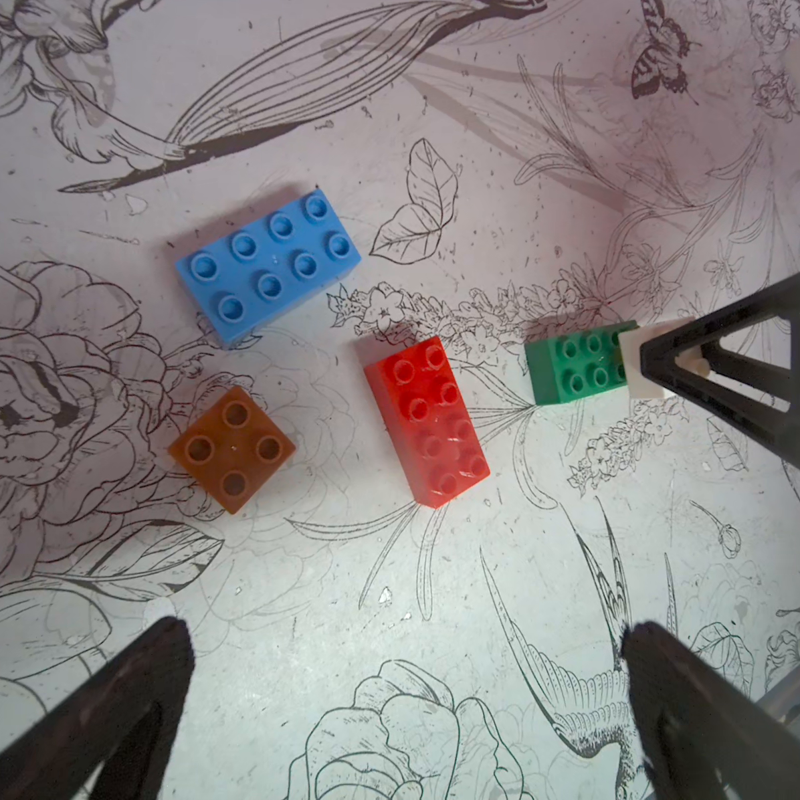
Input: What's the real length of the blue brick @ (273, 263), longest dimension?
Output: approximately 6.3cm
Input: How far does the blue brick @ (273, 263) lie from the point of view of this shot?
Output: approximately 17.3cm
